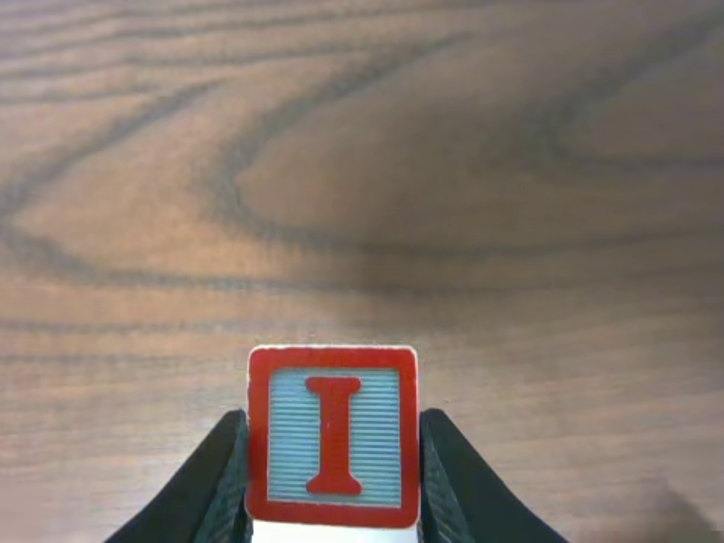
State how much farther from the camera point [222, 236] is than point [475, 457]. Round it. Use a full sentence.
The depth of point [222, 236] minus the depth of point [475, 457] comes out to 10 centimetres.
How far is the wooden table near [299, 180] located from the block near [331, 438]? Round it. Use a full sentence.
The distance from the wooden table near [299, 180] to the block near [331, 438] is 11 centimetres.
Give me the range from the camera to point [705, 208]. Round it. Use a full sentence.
The distance between the lens and point [705, 208] is 16 centimetres.
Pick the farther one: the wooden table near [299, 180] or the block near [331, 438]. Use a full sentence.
Depth comparison of the wooden table near [299, 180] and the block near [331, 438]: the farther is the wooden table.
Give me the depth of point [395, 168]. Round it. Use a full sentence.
The estimated depth of point [395, 168] from the camera is 17 centimetres.
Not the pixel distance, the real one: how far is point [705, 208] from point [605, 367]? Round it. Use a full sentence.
The segment joining point [705, 208] and point [605, 367] has a length of 6 centimetres.
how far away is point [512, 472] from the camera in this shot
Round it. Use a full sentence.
The estimated depth of point [512, 472] from the camera is 16 centimetres.
